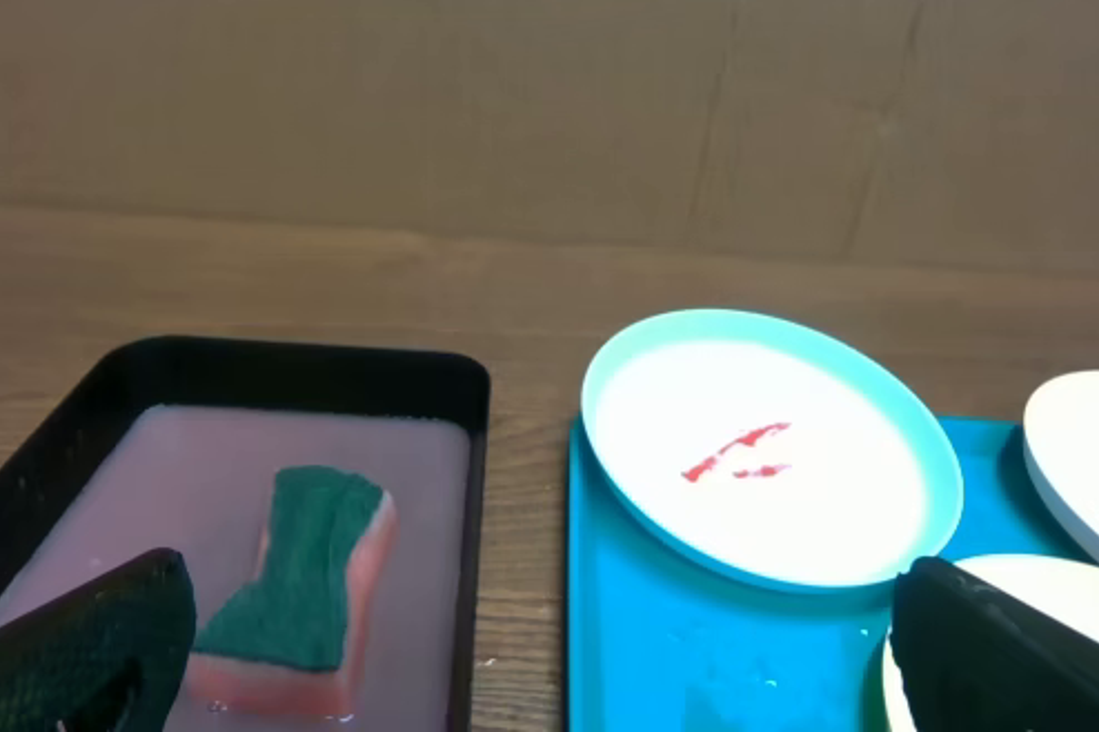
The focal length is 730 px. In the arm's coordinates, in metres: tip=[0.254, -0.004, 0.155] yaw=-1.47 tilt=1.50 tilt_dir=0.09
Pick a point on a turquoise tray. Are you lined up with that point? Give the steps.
Turquoise tray: pixel (704, 653)
Going straight down, the gripper lands: below the picture
Error right in the picture ≈ 0.077 m
Error up in the picture ≈ 0.110 m
Picture right, in the arm's axes = (cos(yaw), sin(yaw)) = (cos(-1.47), sin(-1.47)) = (0.101, -0.995)
Picture up, in the arm's axes = (-sin(yaw), cos(yaw)) = (0.995, 0.101)
Move = error right × picture right + error up × picture up = 0.077 × (0.101, -0.995) + 0.110 × (0.995, 0.101) = (0.117, -0.066) m
Goal = tip + move = (0.254, -0.004) + (0.117, -0.066) = (0.371, -0.070) m
Distance to move = √(0.117² + (-0.066)²) = 0.134 m
Lined up (within 0.02 m)? 0.134 ≥ 0.02, so no
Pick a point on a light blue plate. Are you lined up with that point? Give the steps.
Light blue plate: pixel (753, 374)
Going straight down, the gripper lands: below the picture
Error right in the picture ≈ 0.133 m
Error up in the picture ≈ 0.279 m
Picture right, in the arm's axes = (cos(yaw), sin(yaw)) = (cos(-1.47), sin(-1.47)) = (0.101, -0.995)
Picture up, in the arm's axes = (-sin(yaw), cos(yaw)) = (0.995, 0.101)
Move = error right × picture right + error up × picture up = 0.133 × (0.101, -0.995) + 0.279 × (0.995, 0.101) = (0.291, -0.104) m
Goal = tip + move = (0.254, -0.004) + (0.291, -0.104) = (0.545, -0.108) m
Distance to move = √(0.291² + (-0.104)²) = 0.309 m
Lined up (within 0.02 m)? 0.309 ≥ 0.02, so no
